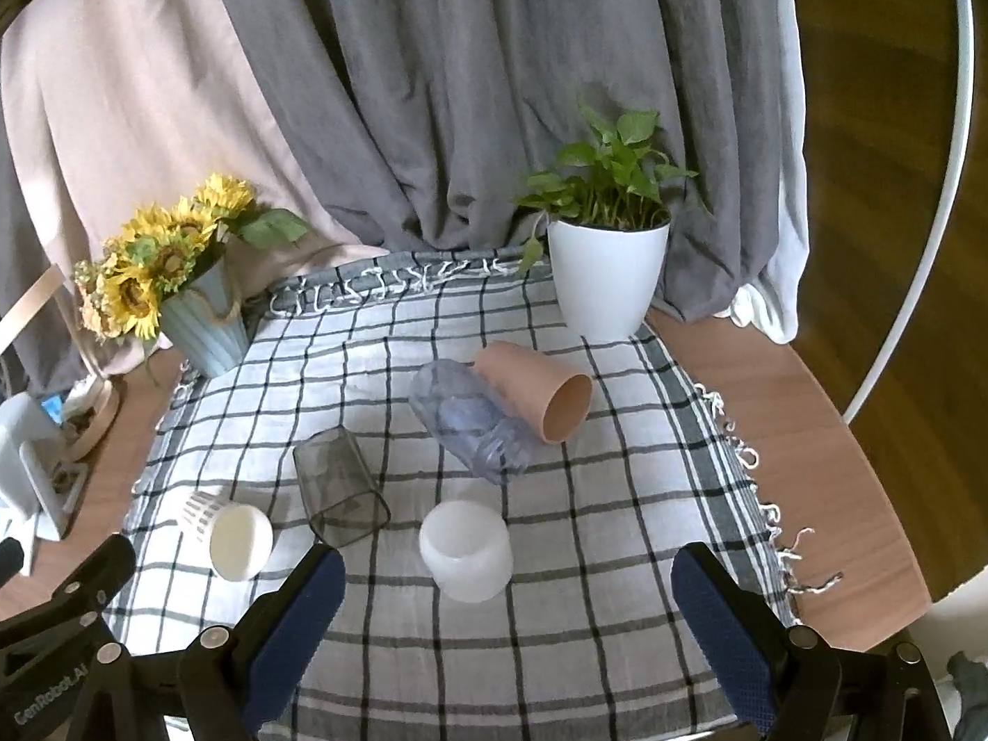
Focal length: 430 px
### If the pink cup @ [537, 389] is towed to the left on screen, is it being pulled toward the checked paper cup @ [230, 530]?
yes

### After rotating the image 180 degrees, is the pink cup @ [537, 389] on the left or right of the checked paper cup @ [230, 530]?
left

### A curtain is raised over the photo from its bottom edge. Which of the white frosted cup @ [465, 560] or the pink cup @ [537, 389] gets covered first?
the white frosted cup

